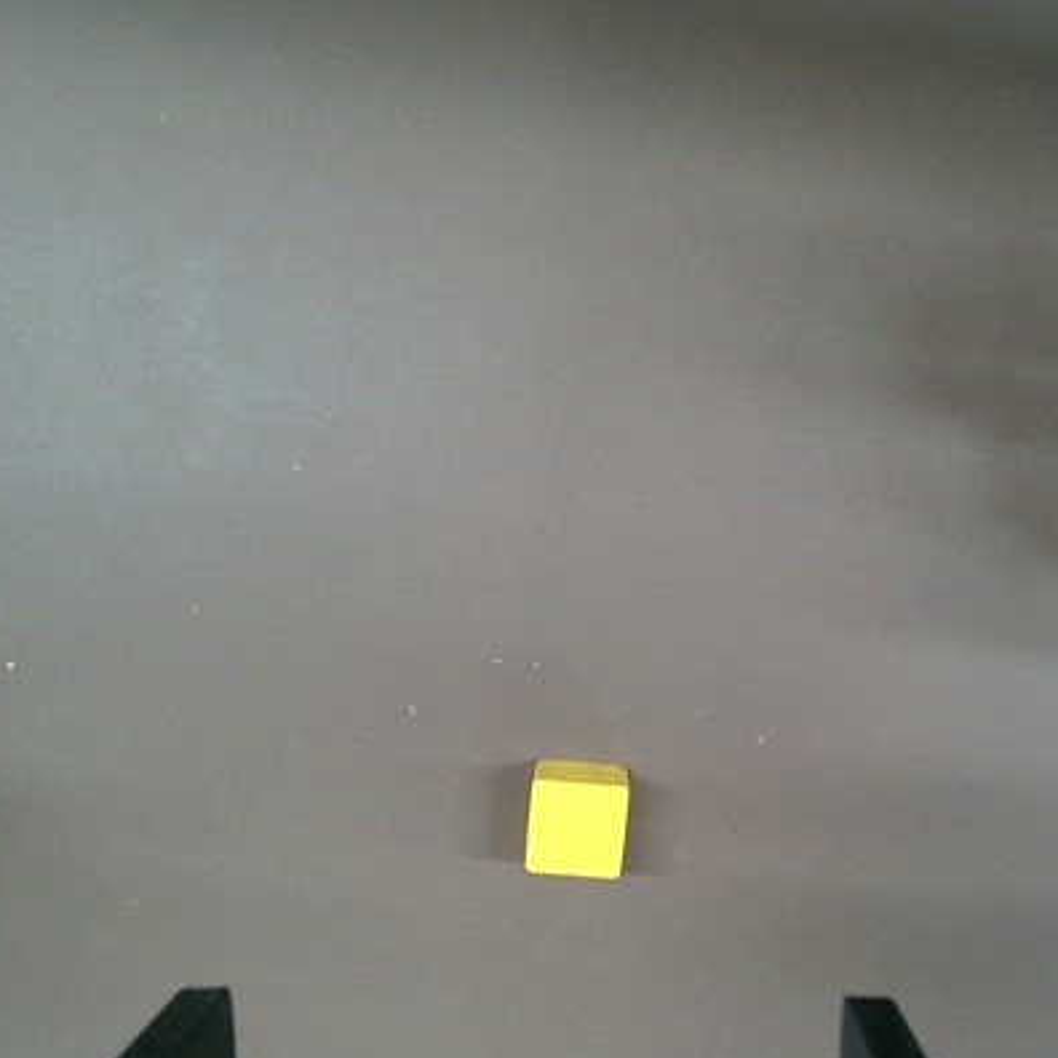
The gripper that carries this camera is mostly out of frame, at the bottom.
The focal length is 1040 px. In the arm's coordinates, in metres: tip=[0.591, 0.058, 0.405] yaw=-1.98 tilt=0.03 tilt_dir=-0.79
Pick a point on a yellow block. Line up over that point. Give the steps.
Yellow block: pixel (578, 818)
Going straight down, the gripper lands at: (579, 691)
Error right in the image ≈ -0.001 m
Error up in the image ≈ -0.059 m
Image right, in the arm's axes = (cos(yaw), sin(yaw)) = (cos(-1.98), sin(-1.98)) = (-0.398, -0.917)
Image up, in the arm's axes = (-sin(yaw), cos(yaw)) = (0.917, -0.398)
Move = error right · image right + error up · image up = -0.001 · (-0.398, -0.917) + (-0.059) · (0.917, -0.398) = (-0.054, 0.024) m
New position = tip + move = (0.591, 0.058) + (-0.054, 0.024) = (0.537, 0.082) m
Length of the move = √((-0.054)² + 0.024²) = 0.059 m
Already lined up (within 0.02 m)? 0.059 ≥ 0.02, so no
